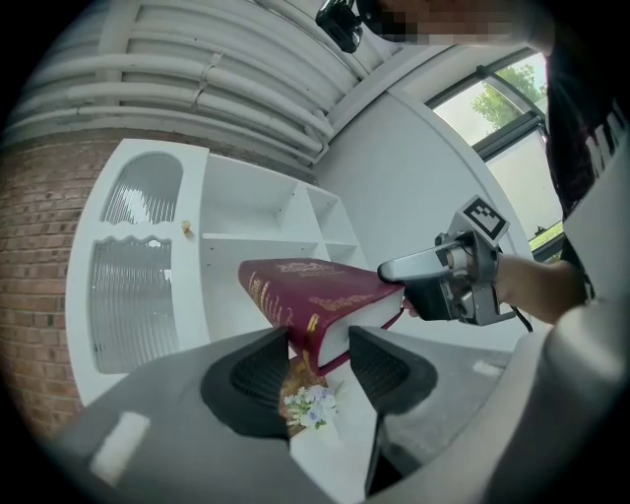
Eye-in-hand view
**Estimate the distance that separates the book at pixel (315, 296) and point (433, 226). (in inches)**
37

**Estimate the distance between the camera and the book at pixel (315, 296). (in inches)**
5

**Which is closer: point (278, 132), point (262, 305)?**
point (262, 305)

**If you measured straight from point (412, 199) to point (262, 305) with a ruler, what would you get? (in inches)**
40

